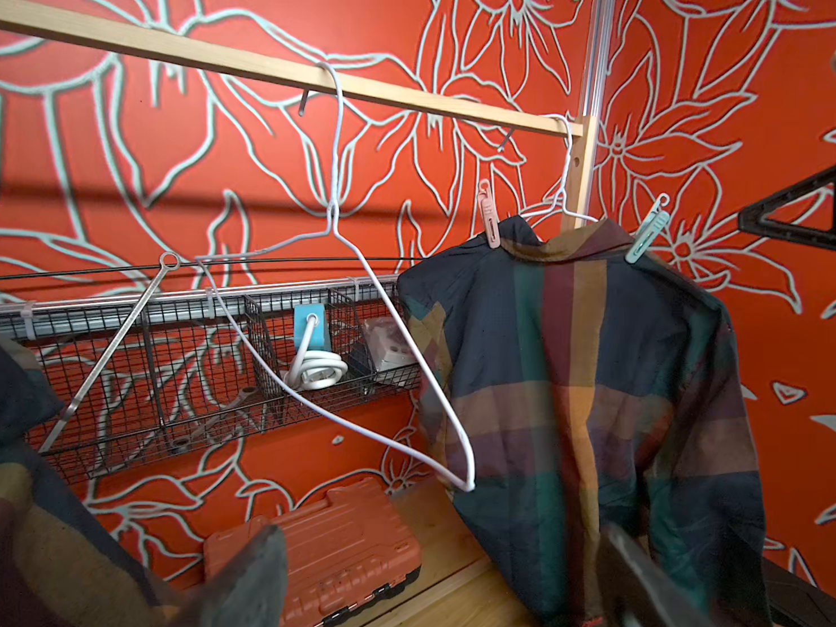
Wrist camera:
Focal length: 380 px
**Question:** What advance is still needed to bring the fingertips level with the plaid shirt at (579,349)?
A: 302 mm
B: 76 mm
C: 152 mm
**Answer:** A: 302 mm

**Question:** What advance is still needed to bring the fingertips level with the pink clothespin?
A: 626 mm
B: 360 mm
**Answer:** B: 360 mm

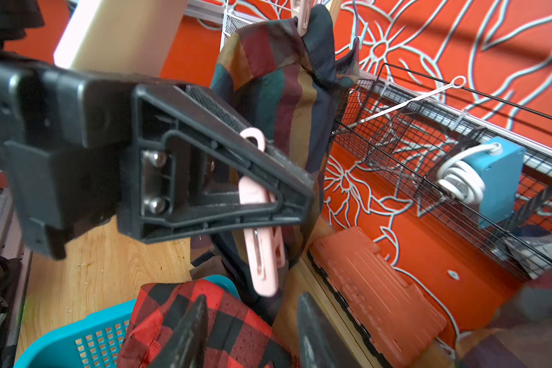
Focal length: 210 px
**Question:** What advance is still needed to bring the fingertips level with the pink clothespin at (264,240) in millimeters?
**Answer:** 17 mm.

